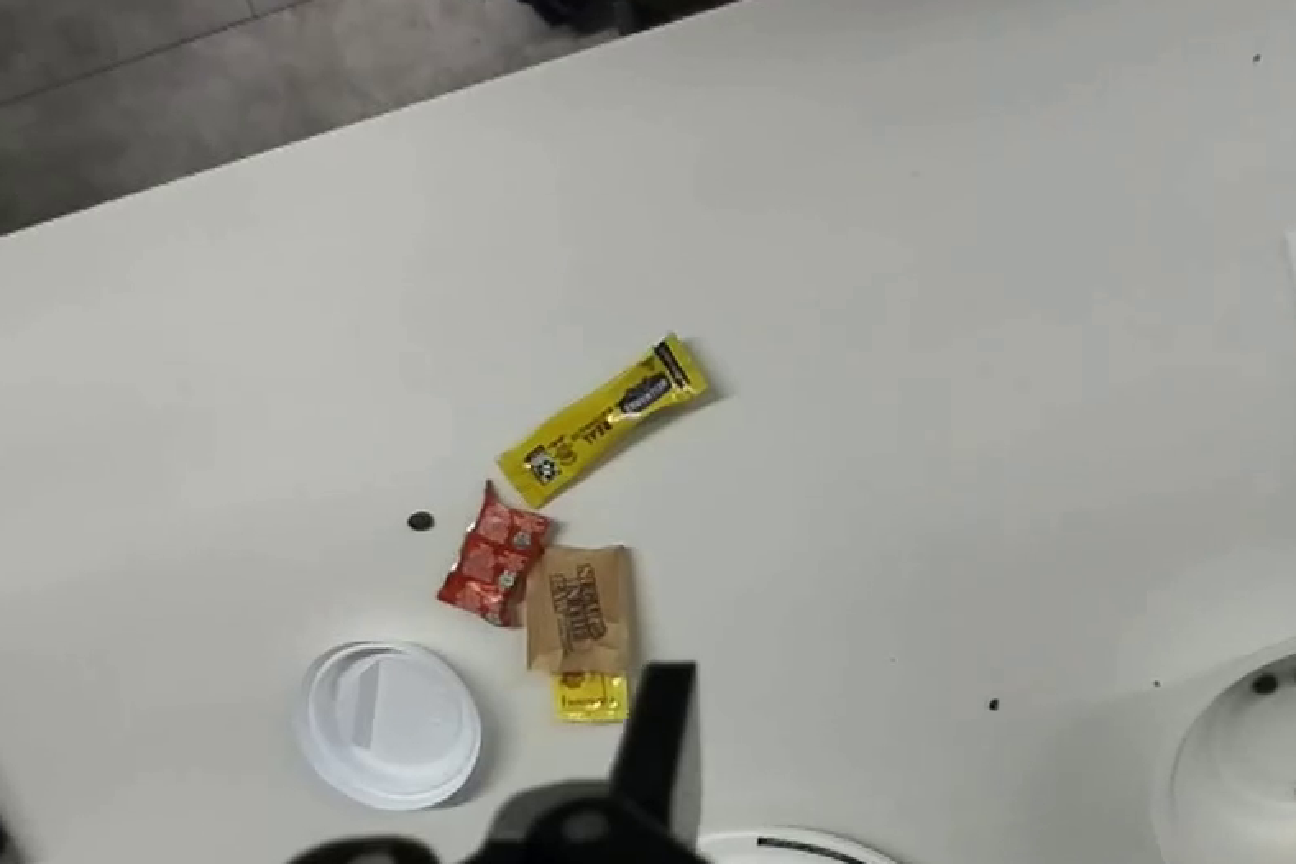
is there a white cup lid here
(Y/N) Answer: Y.
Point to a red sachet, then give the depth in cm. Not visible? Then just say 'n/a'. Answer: (496, 559), 56.4 cm
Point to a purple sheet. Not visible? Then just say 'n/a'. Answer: n/a
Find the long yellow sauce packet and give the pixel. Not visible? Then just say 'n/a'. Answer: (606, 424)
